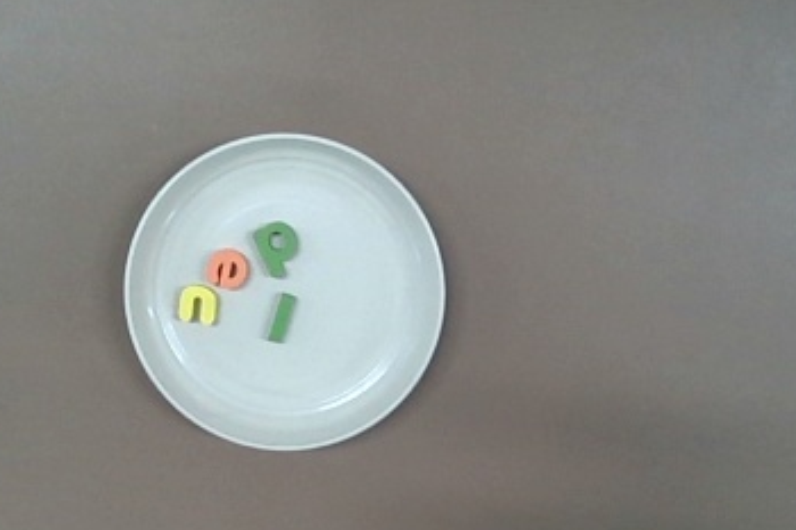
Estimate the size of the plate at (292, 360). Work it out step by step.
Physical size ≈ 19.7 cm
Edges: (126, 292), (444, 292)
Apparent size = 444 - 126 = 318 px
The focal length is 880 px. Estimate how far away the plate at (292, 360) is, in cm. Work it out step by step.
Distance = focal length × physical size / apparent size = 880 × 19.7 / 318 = 54.5 cm
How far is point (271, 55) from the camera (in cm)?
53.7
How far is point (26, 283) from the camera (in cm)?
56.6
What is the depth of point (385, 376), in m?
0.57
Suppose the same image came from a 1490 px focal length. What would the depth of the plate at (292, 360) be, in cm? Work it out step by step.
Distance = focal length × physical size / apparent size = 1490 × 19.7 / 318 = 92.3 cm
